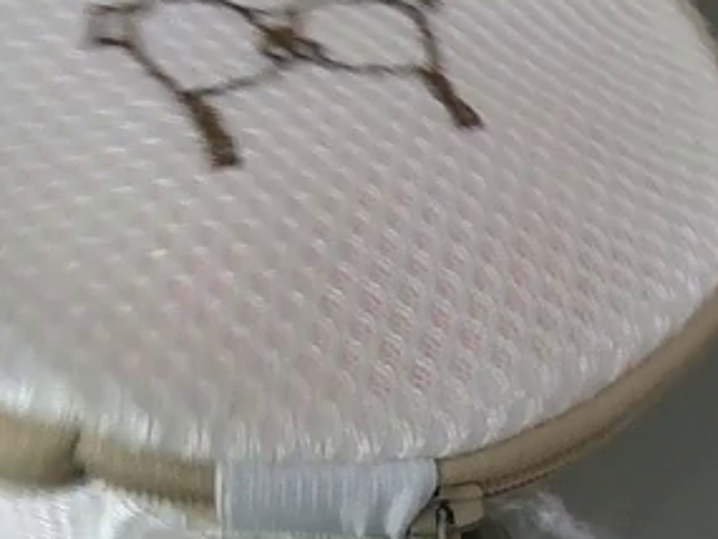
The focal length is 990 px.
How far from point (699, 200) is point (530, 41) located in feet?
0.115

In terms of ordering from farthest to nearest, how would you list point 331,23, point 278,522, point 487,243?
point 331,23 → point 487,243 → point 278,522

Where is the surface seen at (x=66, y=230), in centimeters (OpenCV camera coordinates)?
(-3.2, -0.4, 11.6)

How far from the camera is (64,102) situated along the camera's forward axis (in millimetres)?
129

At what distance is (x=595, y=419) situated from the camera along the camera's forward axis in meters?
0.111

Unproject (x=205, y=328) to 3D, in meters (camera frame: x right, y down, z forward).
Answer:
(-0.016, 0.007, 0.109)

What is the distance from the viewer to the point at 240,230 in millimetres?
119

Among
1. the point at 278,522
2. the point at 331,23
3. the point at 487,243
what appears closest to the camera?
the point at 278,522

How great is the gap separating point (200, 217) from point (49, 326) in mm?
22

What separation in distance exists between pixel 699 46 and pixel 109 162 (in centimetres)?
9.0

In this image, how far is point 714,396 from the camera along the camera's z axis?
253 millimetres

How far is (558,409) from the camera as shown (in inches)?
4.35

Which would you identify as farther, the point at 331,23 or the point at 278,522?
the point at 331,23

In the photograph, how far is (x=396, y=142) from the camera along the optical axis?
13.2 centimetres

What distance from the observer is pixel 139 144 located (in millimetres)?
126

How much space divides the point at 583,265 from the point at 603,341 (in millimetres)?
11

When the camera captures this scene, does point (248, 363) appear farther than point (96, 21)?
No

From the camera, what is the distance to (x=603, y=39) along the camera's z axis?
151 mm

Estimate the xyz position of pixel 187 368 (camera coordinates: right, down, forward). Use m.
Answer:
(-0.018, 0.011, 0.105)

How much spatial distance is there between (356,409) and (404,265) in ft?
0.068

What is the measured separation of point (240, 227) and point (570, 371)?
0.138 feet

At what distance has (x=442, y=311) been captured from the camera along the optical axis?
0.116 m
